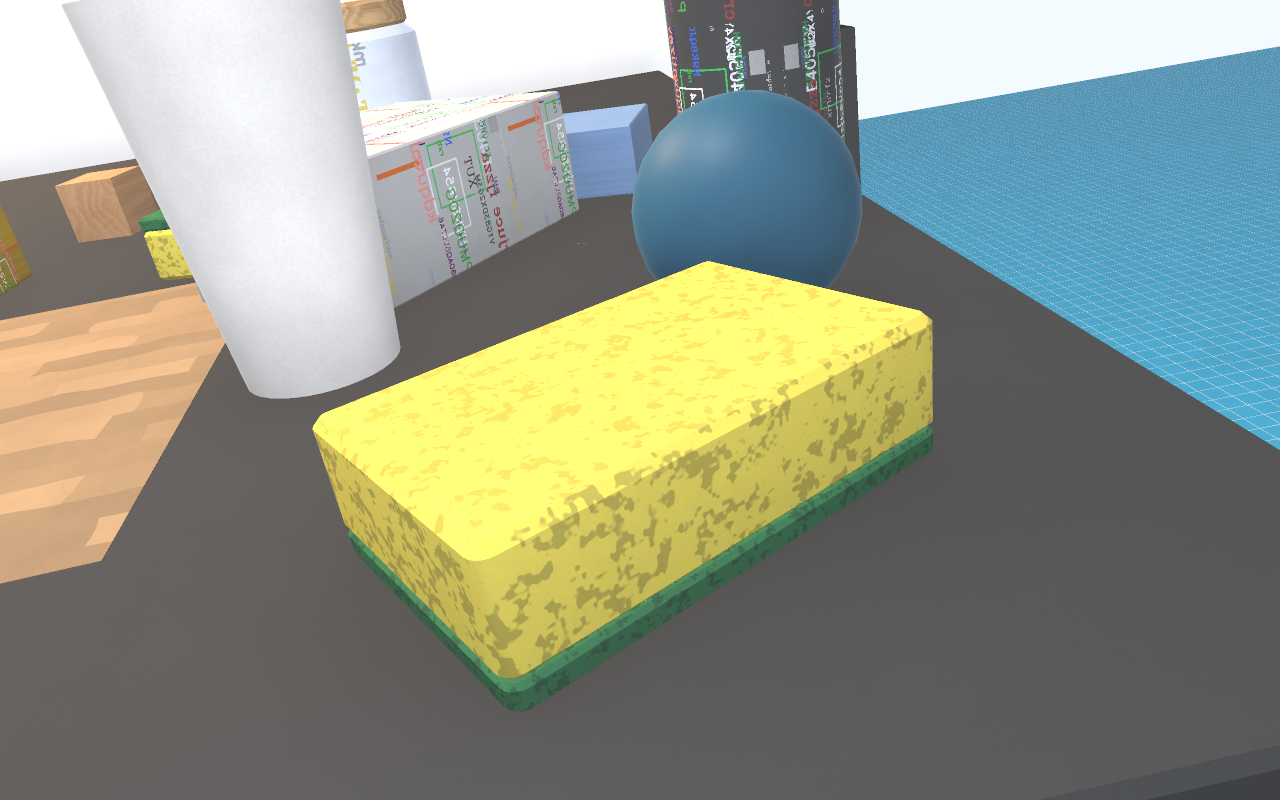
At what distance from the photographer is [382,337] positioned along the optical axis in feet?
0.95

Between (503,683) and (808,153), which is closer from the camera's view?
(503,683)

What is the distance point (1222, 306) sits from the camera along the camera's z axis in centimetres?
219.3

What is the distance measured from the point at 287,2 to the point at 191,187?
0.06m

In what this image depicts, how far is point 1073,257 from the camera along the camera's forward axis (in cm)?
261.3

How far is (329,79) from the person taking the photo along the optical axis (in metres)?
0.25

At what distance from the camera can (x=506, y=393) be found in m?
0.18

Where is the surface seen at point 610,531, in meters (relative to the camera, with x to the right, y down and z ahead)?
(-0.005, 0.021, 0.147)

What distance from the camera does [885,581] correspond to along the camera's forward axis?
164mm

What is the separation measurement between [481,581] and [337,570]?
0.228 ft

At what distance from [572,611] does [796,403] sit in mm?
55

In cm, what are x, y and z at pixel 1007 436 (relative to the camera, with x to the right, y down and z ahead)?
(8.0, 0.8, 20.2)

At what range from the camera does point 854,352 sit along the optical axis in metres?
0.18

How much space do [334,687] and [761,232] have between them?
149 millimetres

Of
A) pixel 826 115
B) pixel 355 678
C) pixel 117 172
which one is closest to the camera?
pixel 355 678

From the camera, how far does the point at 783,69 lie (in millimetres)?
332

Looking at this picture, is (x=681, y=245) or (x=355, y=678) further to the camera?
(x=681, y=245)
